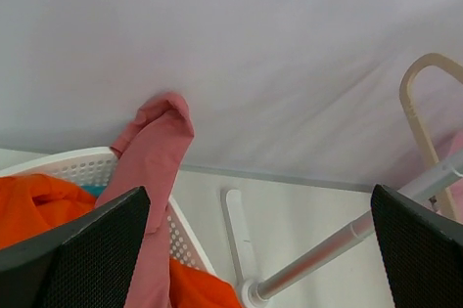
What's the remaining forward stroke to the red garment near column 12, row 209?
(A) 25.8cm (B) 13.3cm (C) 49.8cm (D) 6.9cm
(B)
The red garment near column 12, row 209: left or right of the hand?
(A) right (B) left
(B)
